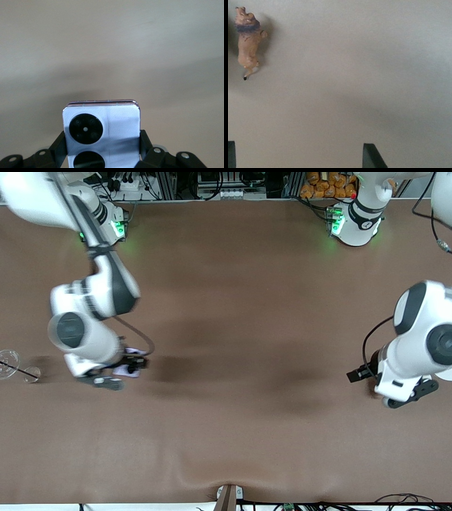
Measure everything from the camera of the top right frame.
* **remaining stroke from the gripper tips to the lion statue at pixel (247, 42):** 16.4 cm
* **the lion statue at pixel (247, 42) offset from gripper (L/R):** left 8.6 cm
